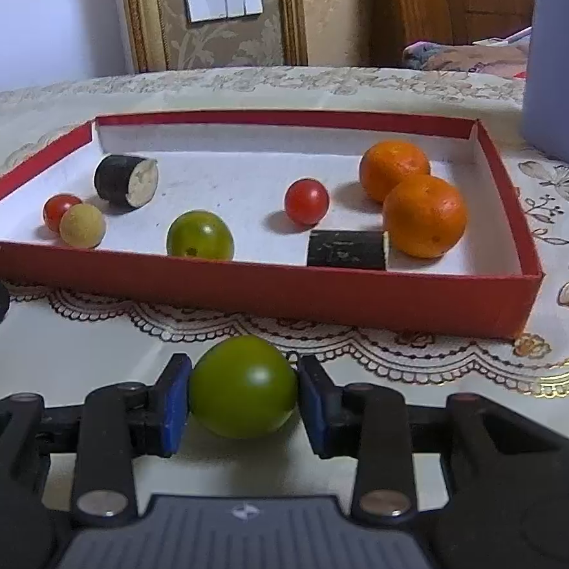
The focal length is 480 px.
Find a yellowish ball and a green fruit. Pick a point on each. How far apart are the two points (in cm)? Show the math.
Yellowish ball: pixel (83, 224), depth: about 26.6 cm
Green fruit: pixel (241, 385), depth: about 12.5 cm
Offset in the image plane: about 10.4 cm
Depth offset = 26.6 - 12.5 = 14.1 cm
Straight-line distance = sqrt(offset in the image plane^2 + depth offset^2) = sqrt(10.4^2 + 14.1^2) = 17.5 cm
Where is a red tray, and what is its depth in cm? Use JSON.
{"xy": [230, 165], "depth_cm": 35.3}
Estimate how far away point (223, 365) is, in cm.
12.9
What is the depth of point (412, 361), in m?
0.180
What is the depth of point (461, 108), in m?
0.438
